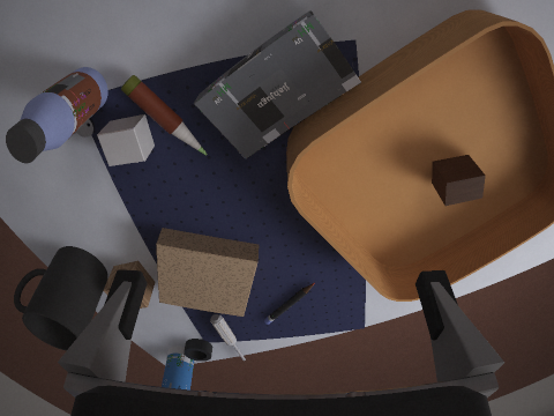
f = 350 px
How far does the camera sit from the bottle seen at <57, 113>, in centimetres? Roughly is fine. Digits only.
22
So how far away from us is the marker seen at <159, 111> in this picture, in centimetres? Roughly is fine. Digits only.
29
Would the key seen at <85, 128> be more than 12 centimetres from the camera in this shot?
yep
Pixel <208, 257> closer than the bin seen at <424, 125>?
nope
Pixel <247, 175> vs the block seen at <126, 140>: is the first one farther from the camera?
yep
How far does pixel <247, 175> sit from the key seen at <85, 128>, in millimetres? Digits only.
174
